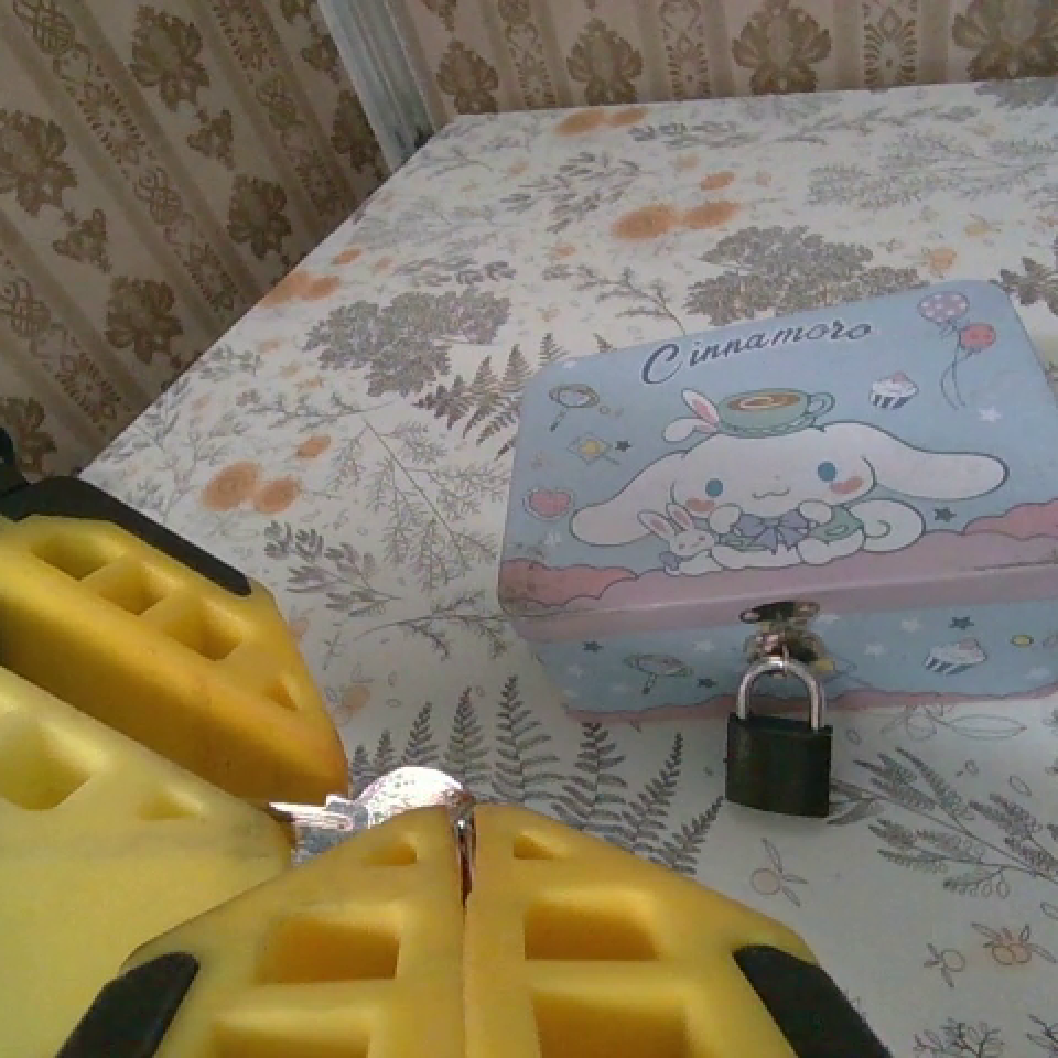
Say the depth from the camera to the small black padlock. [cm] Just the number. 26.9
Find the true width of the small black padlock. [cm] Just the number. 3.0
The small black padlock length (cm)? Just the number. 5.0
